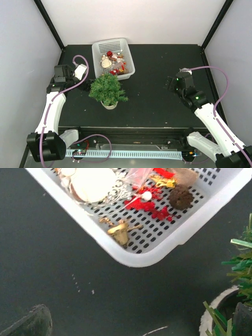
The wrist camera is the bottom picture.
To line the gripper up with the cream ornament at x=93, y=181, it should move 8.7 cm left and 2.5 cm up.
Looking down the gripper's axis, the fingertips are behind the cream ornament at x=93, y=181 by 27.8 cm.
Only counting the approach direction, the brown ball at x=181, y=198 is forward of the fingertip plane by 25.4 cm.
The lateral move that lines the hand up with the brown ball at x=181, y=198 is 5.9 cm right.
